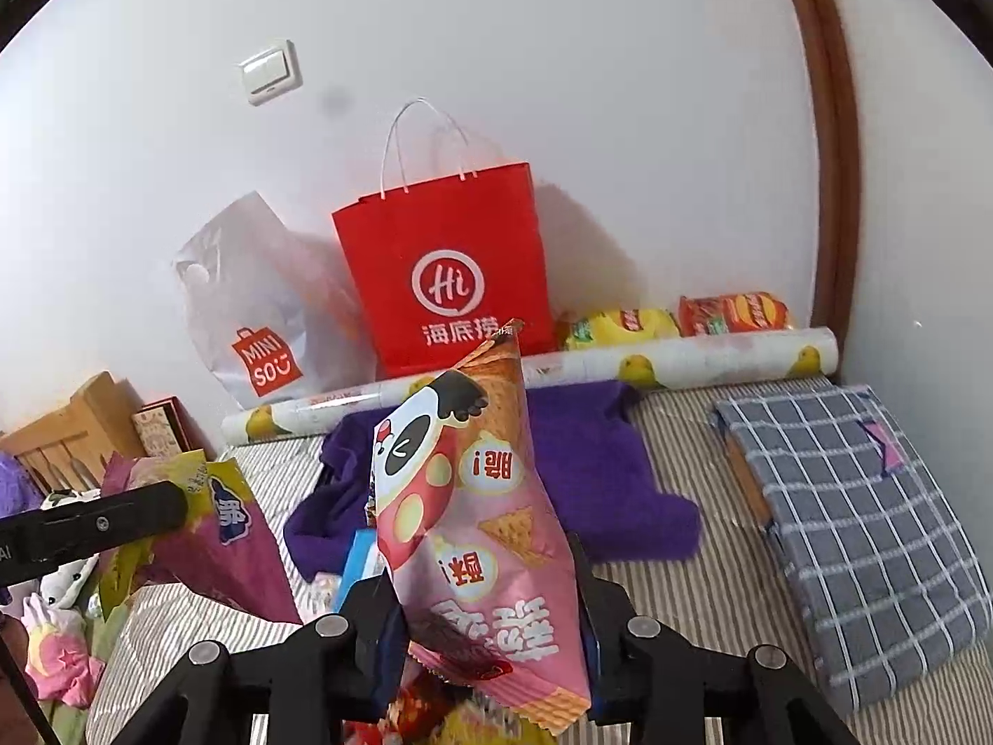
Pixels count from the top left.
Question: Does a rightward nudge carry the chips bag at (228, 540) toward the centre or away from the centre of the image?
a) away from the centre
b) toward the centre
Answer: b

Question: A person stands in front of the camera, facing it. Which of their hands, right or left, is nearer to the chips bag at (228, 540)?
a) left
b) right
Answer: b

